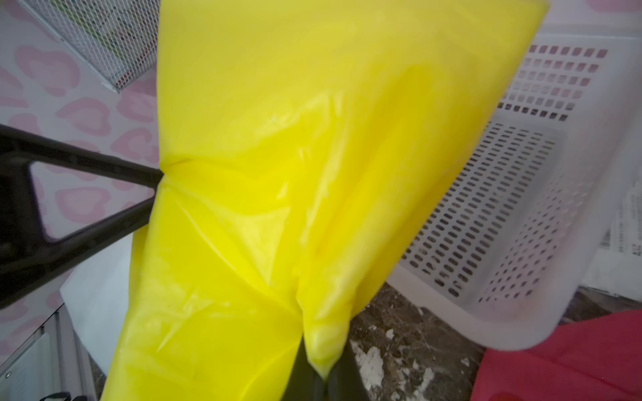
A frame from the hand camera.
What's the 3D distance point (455,311) to point (62,335)? 62.7 centimetres
please estimate depth for point (338,88) 6.0 centimetres
What distance is there between point (83,119) and point (434,285)? 60.3 centimetres
